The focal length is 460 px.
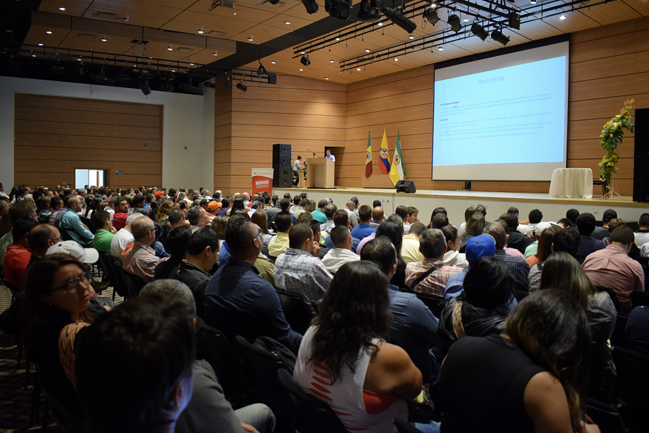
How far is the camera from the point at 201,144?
61.8 feet

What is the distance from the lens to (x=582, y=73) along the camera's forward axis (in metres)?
11.1

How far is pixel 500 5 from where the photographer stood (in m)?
8.65

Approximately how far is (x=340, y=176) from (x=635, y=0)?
1106cm

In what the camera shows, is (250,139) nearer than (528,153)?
No

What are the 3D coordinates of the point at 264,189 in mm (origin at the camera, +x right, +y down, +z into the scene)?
(-2071, -931, 15705)

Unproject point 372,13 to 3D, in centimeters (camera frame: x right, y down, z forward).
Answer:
(82, -345, 773)

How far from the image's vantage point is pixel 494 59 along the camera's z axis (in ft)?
41.2

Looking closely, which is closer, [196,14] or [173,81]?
[196,14]

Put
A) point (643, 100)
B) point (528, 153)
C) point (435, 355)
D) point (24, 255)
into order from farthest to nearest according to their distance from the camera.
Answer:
1. point (528, 153)
2. point (643, 100)
3. point (24, 255)
4. point (435, 355)

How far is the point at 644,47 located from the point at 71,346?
12.3 meters

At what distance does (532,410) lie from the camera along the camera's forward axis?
1288 millimetres

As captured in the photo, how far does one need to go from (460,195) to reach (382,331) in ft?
32.3

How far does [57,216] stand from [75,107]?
12.8 meters

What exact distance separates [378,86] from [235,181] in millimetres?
6265

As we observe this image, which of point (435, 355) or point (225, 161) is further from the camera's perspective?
point (225, 161)

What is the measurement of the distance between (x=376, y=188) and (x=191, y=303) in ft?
48.8

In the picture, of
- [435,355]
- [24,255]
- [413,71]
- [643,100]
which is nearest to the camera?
[435,355]

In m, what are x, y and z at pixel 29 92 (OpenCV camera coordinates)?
(-10.44, -4.38, 16.00)

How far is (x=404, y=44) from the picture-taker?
12.9m

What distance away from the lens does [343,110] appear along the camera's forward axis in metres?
18.0

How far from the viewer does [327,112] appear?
17668 mm

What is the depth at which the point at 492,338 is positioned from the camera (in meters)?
1.45
